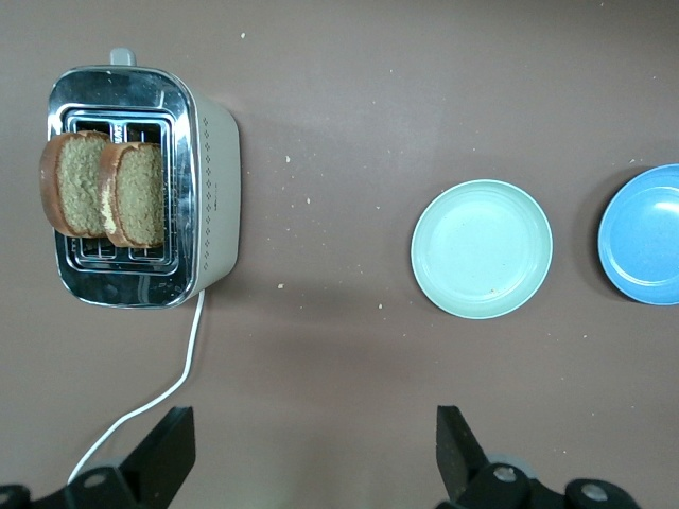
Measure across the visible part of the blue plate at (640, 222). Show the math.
True span ≈ 17.7 cm
Edges: (638, 175), (638, 300)
Span in pixels = 300 - 175 = 125 px
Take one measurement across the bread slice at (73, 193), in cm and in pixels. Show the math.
True span ≈ 9.8 cm
Edges: (71, 235), (76, 133)
Span in pixels = sqrt((76 - 71)^2 + (235 - 133)^2) = 102 px
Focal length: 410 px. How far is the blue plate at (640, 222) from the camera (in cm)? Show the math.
Distance = focal length * true span / span in pixels = 410 * 17.7 / 125 = 58.1 cm
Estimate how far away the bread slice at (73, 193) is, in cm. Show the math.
Distance = focal length * true span / span in pixels = 410 * 9.8 / 102 = 39.4 cm
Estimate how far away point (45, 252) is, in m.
0.61
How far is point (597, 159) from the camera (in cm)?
57.1
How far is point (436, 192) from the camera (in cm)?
58.4
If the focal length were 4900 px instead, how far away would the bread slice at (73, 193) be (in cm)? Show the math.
Distance = focal length * true span / span in pixels = 4900 * 9.8 / 102 = 470.8 cm
